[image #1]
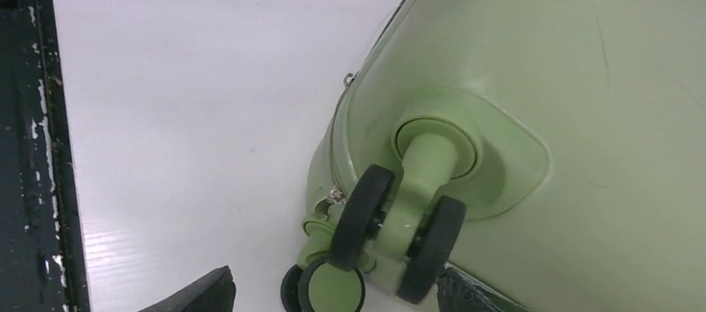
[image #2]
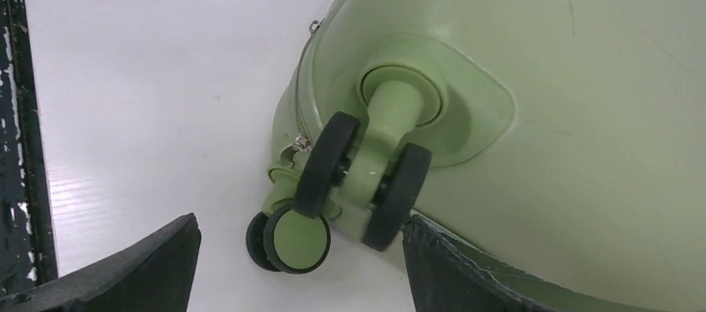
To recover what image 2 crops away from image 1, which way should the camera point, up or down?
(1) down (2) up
(2)
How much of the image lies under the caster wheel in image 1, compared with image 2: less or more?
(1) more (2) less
(2)
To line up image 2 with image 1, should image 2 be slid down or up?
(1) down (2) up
(1)
